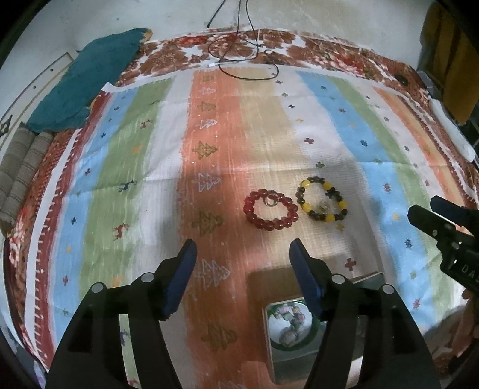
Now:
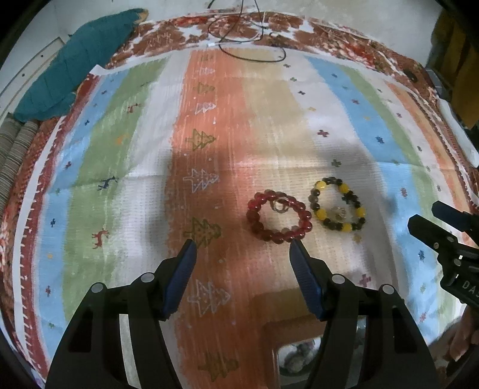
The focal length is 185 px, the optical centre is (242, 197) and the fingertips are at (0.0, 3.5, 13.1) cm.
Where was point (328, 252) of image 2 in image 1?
[314, 238]
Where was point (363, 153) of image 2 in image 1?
[345, 155]
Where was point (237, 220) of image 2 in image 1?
[235, 212]
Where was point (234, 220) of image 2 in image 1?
[233, 212]
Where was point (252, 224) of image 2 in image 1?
[248, 215]
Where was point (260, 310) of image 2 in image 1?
[255, 286]
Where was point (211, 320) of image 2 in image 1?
[214, 293]
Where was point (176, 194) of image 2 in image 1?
[186, 193]
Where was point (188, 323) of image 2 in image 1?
[194, 296]
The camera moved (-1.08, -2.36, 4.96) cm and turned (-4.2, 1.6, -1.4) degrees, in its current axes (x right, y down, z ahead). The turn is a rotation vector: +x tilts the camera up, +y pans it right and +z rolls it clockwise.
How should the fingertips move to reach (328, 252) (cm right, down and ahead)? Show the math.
Same point in image 1: (314, 238)
Lens distortion: too large to triangulate
Depth ≈ 19.3 cm
Right of the camera ≈ 10.1 cm
Down from the camera ≈ 6.4 cm
From the fingertips = (right, down, depth) − fingertips = (10.1, 6.4, 19.3) − (0.0, 3.5, 13.1) = (10.1, 2.9, 6.2) cm
Between the fingers? no
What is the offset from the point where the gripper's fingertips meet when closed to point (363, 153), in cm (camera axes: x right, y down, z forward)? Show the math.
Same point in image 1: (345, 155)
Lens distortion: too large to triangulate
Depth ≈ 25.4 cm
Right of the camera ≈ 20.1 cm
Down from the camera ≈ -7.4 cm
From the fingertips = (right, down, depth) − fingertips = (20.1, -7.4, 25.4) − (0.0, 3.5, 13.1) = (20.1, -10.9, 12.3) cm
Between the fingers? no
